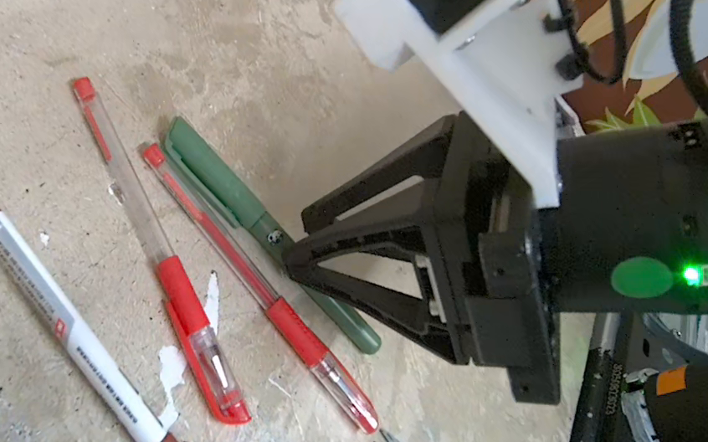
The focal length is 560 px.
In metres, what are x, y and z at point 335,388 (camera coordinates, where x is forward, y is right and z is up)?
(0.250, -0.011, -0.068)

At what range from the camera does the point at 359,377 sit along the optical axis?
26.8cm

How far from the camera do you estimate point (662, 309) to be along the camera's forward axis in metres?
0.201

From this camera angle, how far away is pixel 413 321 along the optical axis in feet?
0.764

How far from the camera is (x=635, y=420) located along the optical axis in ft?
1.260

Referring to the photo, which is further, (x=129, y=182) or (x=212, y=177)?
(x=212, y=177)

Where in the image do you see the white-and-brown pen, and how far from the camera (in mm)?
(66,317), 174 mm

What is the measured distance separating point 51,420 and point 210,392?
5.8 centimetres

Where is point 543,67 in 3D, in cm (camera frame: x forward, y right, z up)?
(18.9, 5.5, 4.4)

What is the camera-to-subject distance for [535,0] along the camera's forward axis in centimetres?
18.1

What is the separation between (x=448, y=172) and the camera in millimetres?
208

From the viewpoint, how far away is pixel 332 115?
0.344 metres

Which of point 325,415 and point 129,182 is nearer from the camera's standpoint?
point 129,182

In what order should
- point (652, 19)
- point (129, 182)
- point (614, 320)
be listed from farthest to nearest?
point (652, 19), point (614, 320), point (129, 182)

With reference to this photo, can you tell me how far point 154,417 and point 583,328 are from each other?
1.059 ft

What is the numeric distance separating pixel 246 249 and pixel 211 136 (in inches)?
2.25

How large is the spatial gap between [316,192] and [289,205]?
22 mm

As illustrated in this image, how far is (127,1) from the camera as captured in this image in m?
0.268
